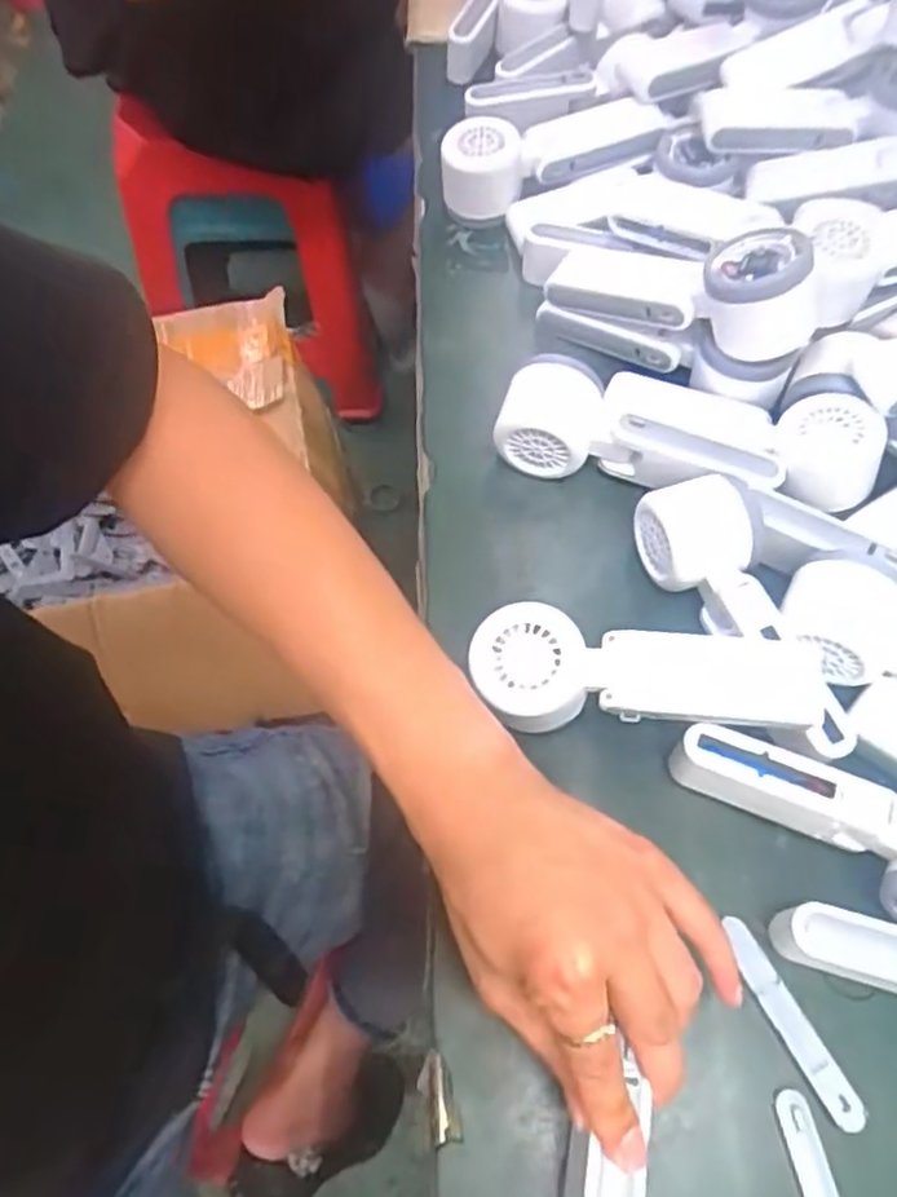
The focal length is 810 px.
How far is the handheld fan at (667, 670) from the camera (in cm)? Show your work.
Opposite edges: (467, 668), (818, 668)
Actual span ≈ 17.5 cm
Span in the image = 818 − 467 = 351 px
Depth = focal length × actual span / span in the image = 810 × 17.5 / 351 = 40.4 cm
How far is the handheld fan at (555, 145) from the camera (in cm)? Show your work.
Opposite edges: (439, 152), (671, 124)
Actual span ≈ 16.9 cm
Span in the image = √((671 − 439)² + (152 − 124)²) = 234 px
Depth = focal length × actual span / span in the image = 810 × 16.9 / 234 = 58.5 cm
